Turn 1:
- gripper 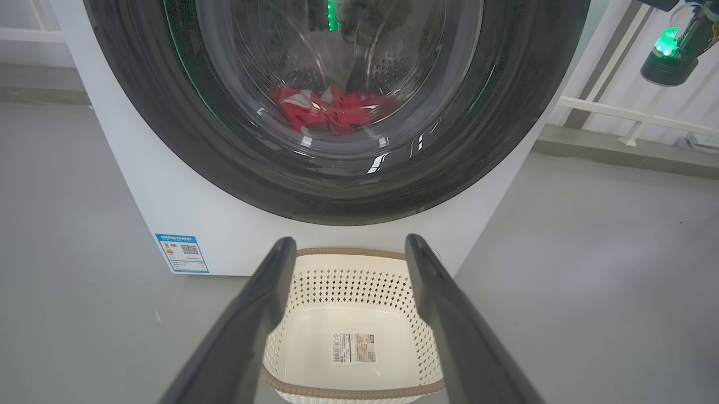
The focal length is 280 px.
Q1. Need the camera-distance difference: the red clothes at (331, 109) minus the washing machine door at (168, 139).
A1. 4.0 inches

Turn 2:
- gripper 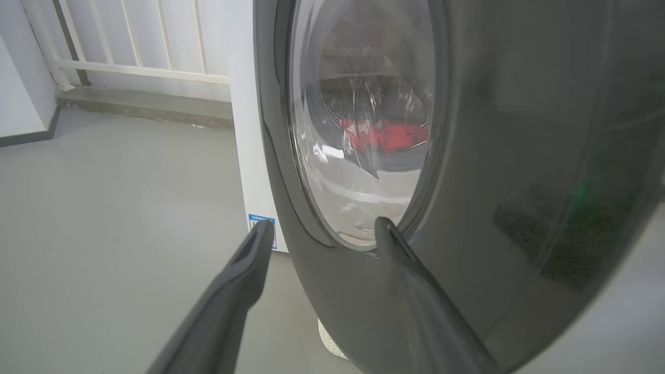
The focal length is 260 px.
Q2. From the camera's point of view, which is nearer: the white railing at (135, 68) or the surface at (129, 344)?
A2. the surface at (129, 344)

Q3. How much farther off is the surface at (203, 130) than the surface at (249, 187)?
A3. 22.5 inches

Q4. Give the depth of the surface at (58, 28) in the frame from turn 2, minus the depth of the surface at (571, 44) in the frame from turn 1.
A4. 25.7 inches

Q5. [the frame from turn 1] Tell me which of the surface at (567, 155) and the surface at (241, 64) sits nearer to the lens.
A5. the surface at (241, 64)

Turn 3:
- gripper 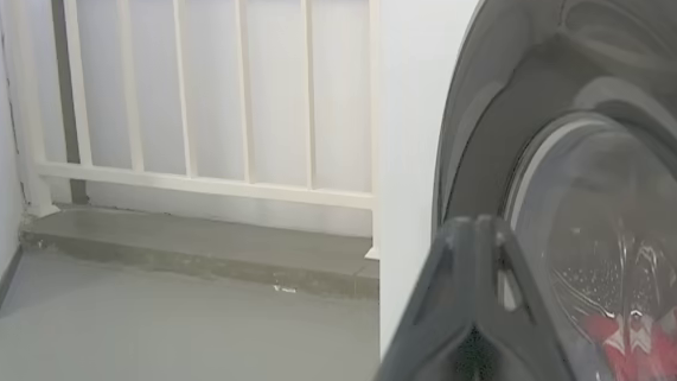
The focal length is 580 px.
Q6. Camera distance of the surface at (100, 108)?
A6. 54.5 inches

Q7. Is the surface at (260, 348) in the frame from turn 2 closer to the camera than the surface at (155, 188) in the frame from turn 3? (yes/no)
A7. yes

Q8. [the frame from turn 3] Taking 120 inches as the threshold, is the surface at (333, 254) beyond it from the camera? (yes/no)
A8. no

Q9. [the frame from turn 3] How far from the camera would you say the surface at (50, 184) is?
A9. 58.9 inches

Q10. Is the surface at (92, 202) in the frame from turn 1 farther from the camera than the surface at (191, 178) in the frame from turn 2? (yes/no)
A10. no

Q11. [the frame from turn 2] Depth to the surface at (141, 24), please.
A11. 35.7 inches

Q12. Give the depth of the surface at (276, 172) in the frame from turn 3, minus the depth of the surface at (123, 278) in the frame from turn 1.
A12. 28.4 inches

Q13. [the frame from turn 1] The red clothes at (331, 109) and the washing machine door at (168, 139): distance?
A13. 8.9 inches

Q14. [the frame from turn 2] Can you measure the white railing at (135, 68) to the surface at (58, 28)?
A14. 12.9 inches

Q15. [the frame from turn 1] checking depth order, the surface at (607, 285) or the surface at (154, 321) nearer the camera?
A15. the surface at (154, 321)

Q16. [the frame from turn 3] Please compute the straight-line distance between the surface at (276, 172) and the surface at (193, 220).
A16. 12.1 inches

